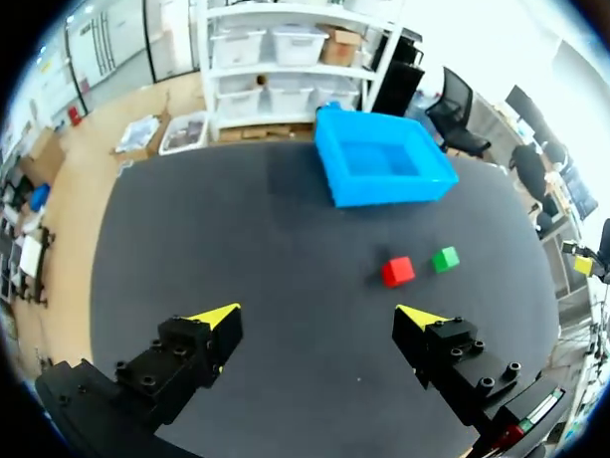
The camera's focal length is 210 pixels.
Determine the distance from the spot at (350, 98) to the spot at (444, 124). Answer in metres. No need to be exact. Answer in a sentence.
The direct distance between the spot at (350, 98) and the spot at (444, 124) works out to 0.73 m.

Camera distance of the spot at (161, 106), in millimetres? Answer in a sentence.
The estimated depth of the spot at (161, 106) from the camera is 1173 mm.

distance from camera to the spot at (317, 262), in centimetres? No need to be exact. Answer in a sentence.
The spot at (317, 262) sits 27 cm from the camera.

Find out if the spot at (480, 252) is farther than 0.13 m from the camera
yes

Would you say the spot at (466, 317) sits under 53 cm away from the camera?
yes

